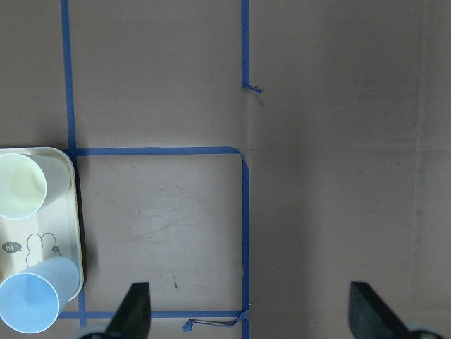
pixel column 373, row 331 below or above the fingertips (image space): below
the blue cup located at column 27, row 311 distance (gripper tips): 40.0 centimeters
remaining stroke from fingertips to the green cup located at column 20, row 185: 29.7 centimeters
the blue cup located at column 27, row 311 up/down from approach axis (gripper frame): 15.5 centimeters down
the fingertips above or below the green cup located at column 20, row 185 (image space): below
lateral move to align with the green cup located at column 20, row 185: 30.5 centimeters to the left
